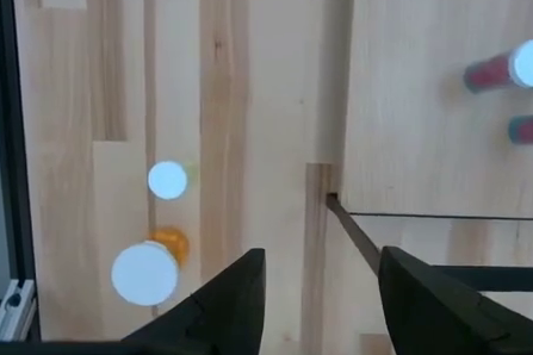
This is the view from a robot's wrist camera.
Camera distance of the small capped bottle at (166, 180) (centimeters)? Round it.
approximately 26 centimeters
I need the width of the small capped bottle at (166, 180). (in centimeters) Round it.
approximately 3 centimeters
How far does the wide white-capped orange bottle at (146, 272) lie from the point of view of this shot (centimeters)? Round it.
approximately 27 centimeters
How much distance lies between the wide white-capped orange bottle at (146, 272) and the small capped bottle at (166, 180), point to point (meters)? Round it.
approximately 0.07 meters
